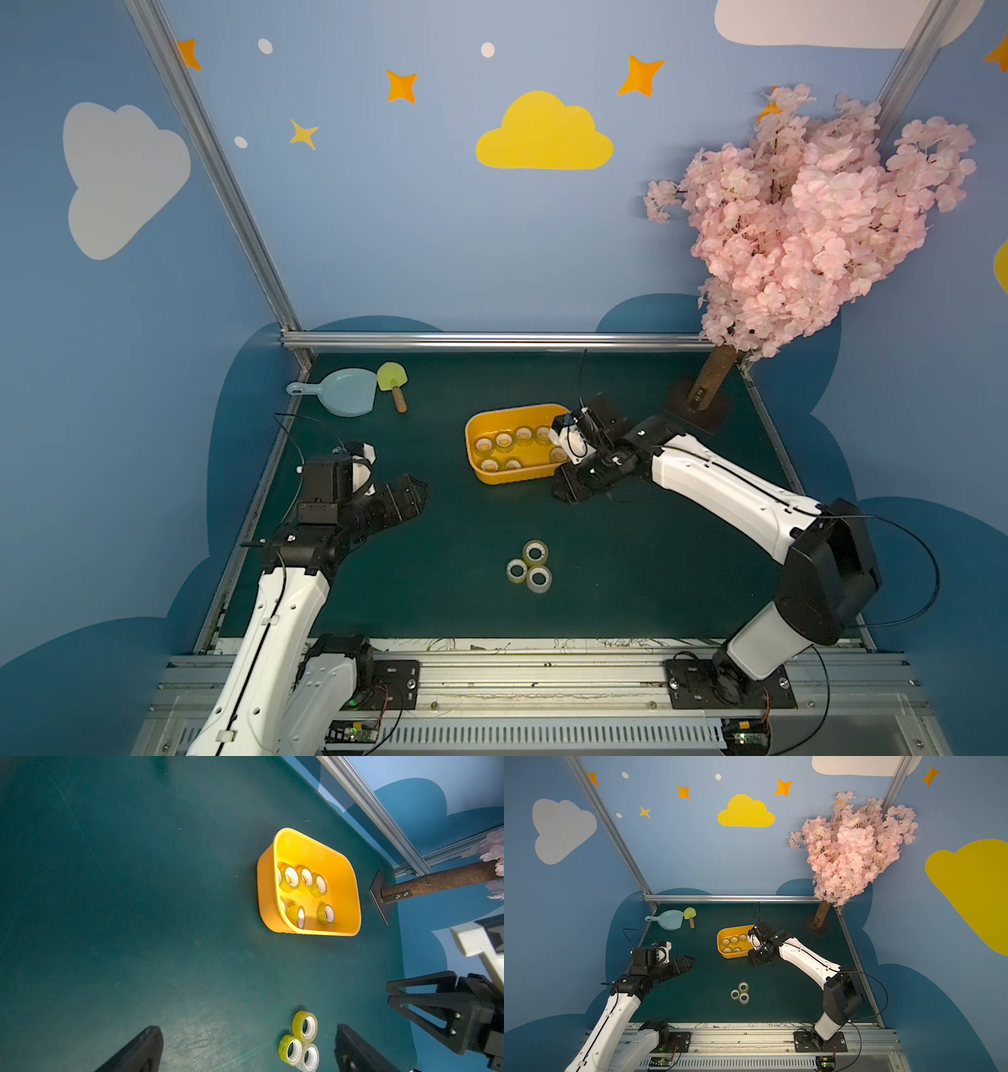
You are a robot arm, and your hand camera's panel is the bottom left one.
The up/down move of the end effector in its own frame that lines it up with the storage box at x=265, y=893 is 0.4 cm up.
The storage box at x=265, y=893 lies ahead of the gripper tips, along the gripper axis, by 20.4 cm.
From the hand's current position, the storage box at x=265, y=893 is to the right.
